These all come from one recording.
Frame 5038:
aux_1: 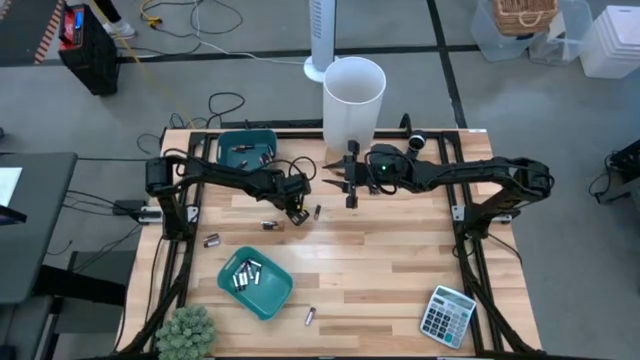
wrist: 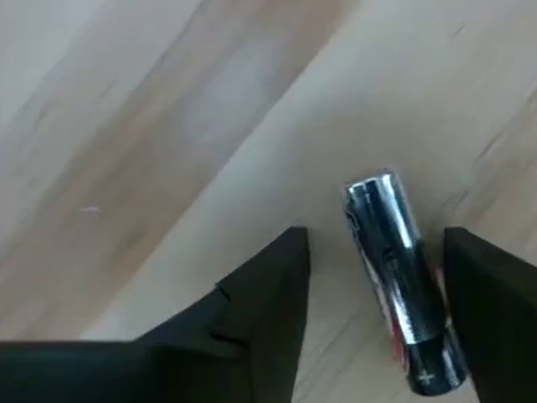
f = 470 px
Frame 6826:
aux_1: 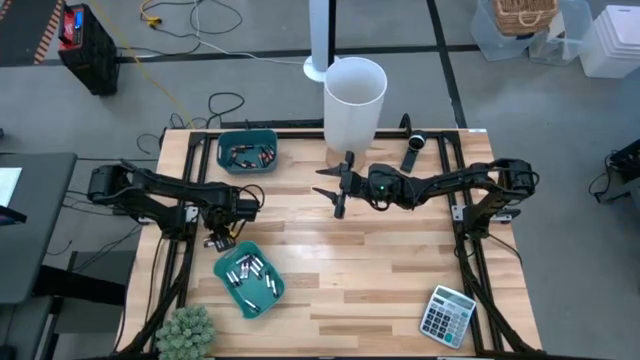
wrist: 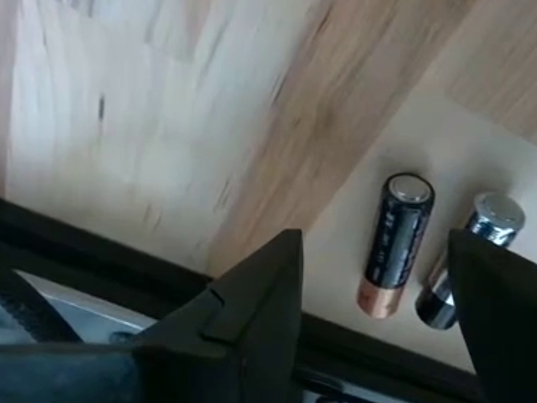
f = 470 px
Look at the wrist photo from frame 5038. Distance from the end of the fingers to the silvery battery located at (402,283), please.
roughly 0.8 inches

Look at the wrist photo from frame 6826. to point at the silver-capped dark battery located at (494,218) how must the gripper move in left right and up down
1.2 inches right, 0.1 inches up

